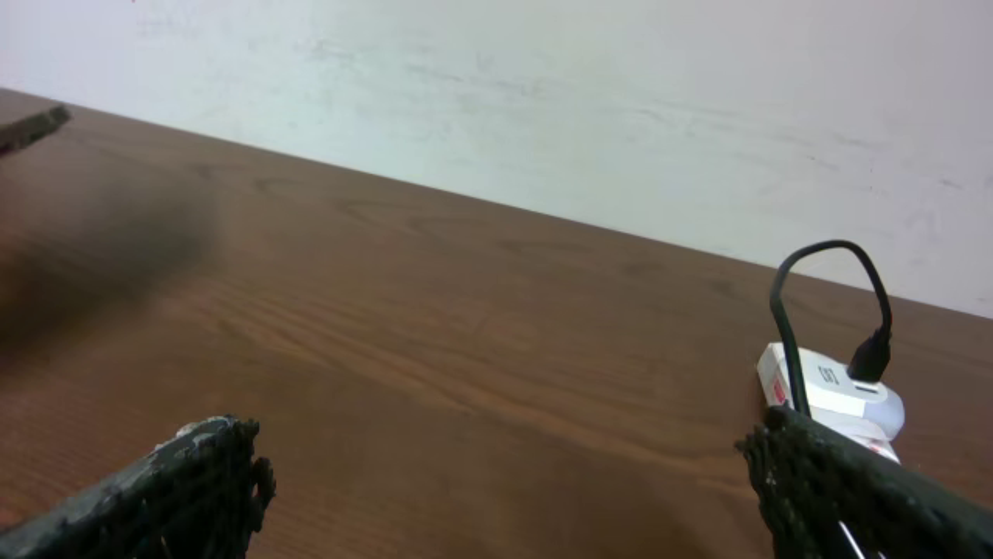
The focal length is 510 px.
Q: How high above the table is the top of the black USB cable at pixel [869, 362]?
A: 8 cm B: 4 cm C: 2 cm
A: A
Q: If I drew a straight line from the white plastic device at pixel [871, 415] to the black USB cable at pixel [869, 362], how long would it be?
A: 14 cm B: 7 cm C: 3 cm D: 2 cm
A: C
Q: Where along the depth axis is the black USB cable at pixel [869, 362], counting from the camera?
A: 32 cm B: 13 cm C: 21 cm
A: A
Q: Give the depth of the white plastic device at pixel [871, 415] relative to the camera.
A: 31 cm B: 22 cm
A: A
